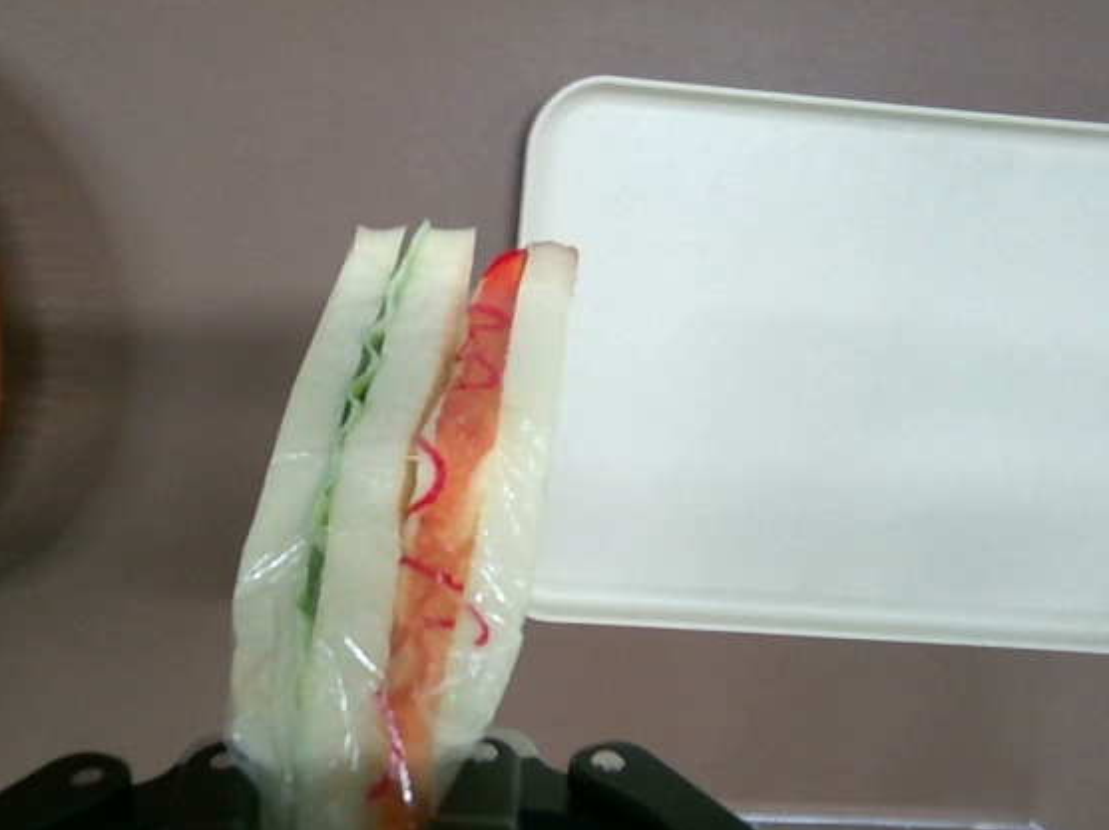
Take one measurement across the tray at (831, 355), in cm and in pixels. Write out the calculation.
True span ≈ 27.7 cm
Edges: (801, 636), (833, 100)
Span in the image = √((833 − 801)² + (636 − 100)²) = 537 px
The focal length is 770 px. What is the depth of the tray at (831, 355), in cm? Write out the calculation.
Depth = focal length × true span / span in the image = 770 × 27.7 / 537 = 39.7 cm
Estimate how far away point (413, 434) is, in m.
0.140
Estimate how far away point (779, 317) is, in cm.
38.1
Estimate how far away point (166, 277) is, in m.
0.370
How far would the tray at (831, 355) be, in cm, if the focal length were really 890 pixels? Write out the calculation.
Depth = focal length × true span / span in the image = 890 × 27.7 / 537 = 45.9 cm
